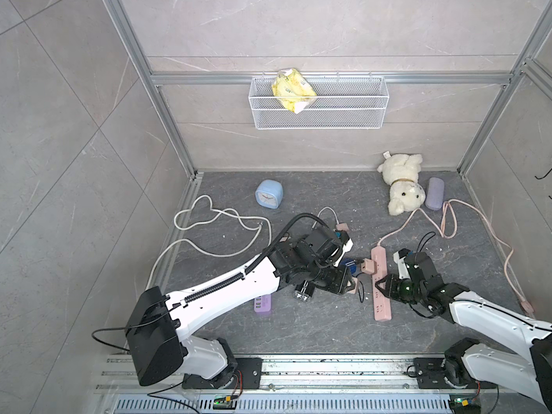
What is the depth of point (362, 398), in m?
0.72
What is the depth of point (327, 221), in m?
1.07
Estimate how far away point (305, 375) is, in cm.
76.4
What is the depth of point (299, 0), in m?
0.78
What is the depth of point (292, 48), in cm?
87.8
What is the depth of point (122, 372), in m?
0.77
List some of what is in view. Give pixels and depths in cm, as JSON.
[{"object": "cream teddy bear", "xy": [406, 192], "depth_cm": 104.9}, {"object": "yellow wet wipes pack", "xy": [290, 86], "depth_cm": 88.2}, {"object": "white wire mesh basket", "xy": [340, 103], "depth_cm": 90.8}, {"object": "lavender oval case", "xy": [435, 199], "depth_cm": 109.3}]
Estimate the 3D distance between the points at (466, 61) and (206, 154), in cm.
102.2
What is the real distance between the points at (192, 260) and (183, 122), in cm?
52.2
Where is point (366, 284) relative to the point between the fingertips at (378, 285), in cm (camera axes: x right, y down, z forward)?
-3.2, 0.6, 3.1
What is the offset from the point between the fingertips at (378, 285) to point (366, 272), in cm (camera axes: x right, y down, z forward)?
-3.6, -3.9, 0.9
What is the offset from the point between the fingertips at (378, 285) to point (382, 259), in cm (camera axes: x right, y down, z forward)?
2.2, -7.2, 4.0
